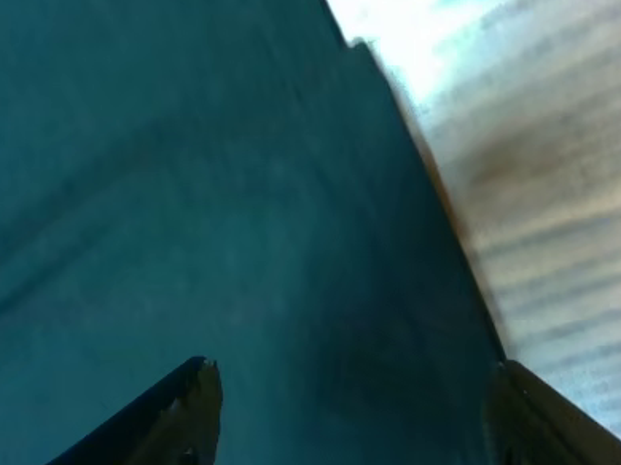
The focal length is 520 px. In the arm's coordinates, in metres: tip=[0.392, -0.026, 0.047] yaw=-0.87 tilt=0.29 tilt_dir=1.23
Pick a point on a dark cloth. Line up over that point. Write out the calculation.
Dark cloth: pixel (140, 198)
Going straight down, the gripper lands at: (379, 285)
Gap right in the image ≈ -0.073 m
Gap up in the image ≈ 0.022 m
Image right, in the arm's axes = (cos(yaw), sin(yaw)) = (cos(-0.87), sin(-0.87)) = (0.645, -0.764)
Image up, in the arm's axes = (-sin(yaw), cos(yaw)) = (0.764, 0.645)
Move = gap right × image right + gap up × image up = -0.073 × (0.645, -0.764) + 0.022 × (0.764, 0.645) = (-0.030, 0.070) m
Target = tip + move = (0.392, -0.026) + (-0.030, 0.070) = (0.362, 0.044) m
Length of the move = √((-0.030)² + 0.070²) = 0.076 m
Already lined up (within 0.02 m)? 0.076 ≥ 0.02, so no
